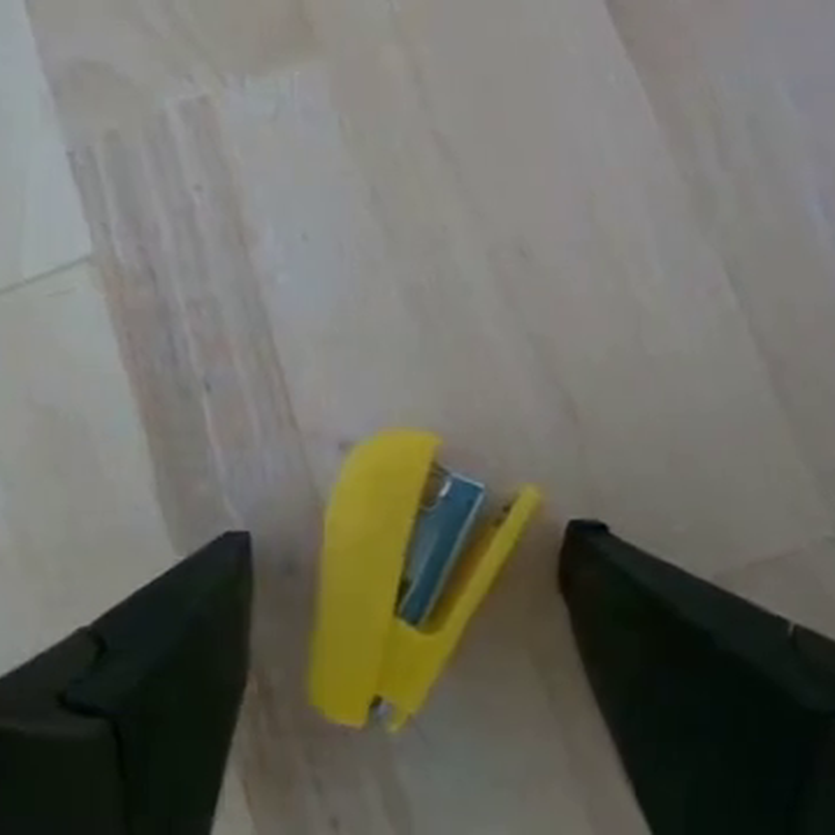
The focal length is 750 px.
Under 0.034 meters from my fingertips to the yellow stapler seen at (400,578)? yes
